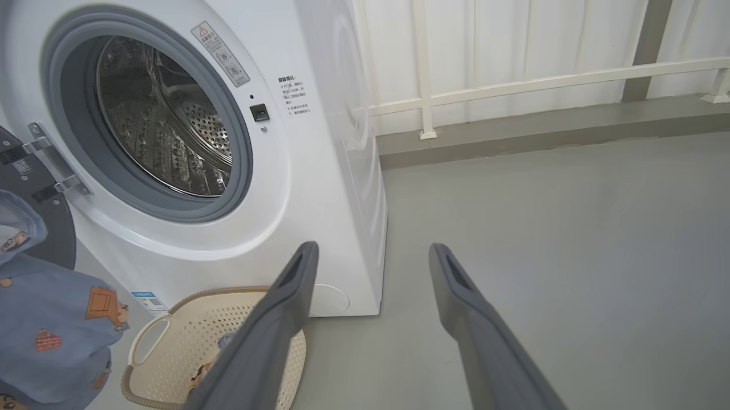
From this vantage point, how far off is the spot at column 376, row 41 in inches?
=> The camera is 41.2 inches from the spot at column 376, row 41.
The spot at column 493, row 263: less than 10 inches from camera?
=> no
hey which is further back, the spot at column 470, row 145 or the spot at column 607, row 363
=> The spot at column 470, row 145, by depth.
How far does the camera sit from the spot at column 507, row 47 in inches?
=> Somewhere near 41.4 inches.
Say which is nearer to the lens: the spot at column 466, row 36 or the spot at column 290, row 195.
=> That's the spot at column 290, row 195.
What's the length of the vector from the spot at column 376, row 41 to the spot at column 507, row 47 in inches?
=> It's about 19.8 inches.
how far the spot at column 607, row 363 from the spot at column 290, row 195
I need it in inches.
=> 22.7 inches
